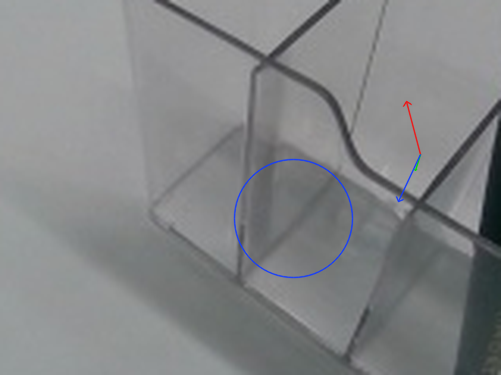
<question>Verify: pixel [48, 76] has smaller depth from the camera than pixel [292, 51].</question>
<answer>No.</answer>
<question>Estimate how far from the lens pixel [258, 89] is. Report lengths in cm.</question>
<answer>14.5cm.</answer>
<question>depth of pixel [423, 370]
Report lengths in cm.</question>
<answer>17.9cm.</answer>
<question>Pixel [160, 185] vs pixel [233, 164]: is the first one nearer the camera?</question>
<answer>No.</answer>
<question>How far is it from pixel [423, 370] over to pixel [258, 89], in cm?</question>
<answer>8.7cm.</answer>
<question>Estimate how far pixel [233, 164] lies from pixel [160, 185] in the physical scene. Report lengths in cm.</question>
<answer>4.7cm.</answer>
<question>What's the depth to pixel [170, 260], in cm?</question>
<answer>22.6cm.</answer>
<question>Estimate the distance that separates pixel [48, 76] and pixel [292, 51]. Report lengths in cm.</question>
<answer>15.1cm.</answer>
